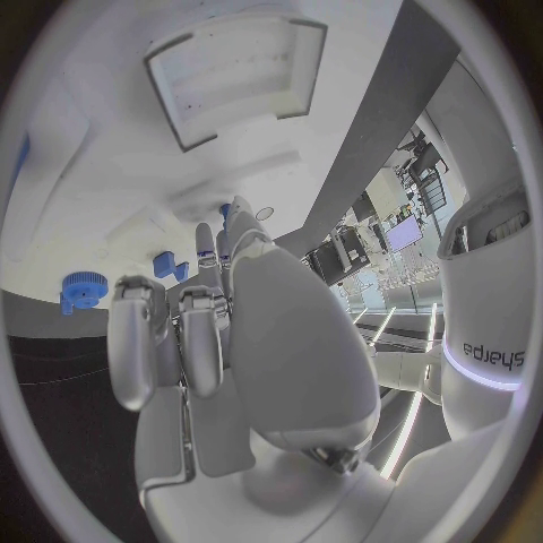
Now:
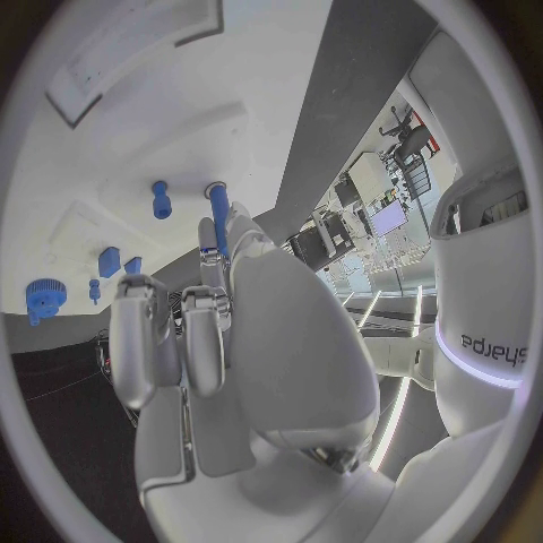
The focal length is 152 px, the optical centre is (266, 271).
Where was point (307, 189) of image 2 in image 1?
[331, 211]
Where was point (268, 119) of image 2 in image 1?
[313, 162]
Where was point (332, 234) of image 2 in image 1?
[347, 249]
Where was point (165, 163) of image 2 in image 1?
[234, 190]
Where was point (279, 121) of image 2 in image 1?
[320, 163]
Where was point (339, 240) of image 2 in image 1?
[355, 255]
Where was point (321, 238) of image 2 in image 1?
[337, 252]
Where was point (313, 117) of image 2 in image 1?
[344, 157]
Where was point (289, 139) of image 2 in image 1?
[324, 175]
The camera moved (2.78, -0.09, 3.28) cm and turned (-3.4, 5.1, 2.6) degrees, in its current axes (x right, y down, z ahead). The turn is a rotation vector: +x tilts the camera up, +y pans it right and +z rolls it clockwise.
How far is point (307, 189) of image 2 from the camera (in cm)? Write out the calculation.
Match in image 1: (331, 211)
Lens distortion: too large to triangulate
Depth by eye ≈ 25.0 cm
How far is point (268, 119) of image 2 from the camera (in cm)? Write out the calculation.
Match in image 1: (313, 162)
Lens distortion: too large to triangulate
Depth by eye ≈ 9.3 cm
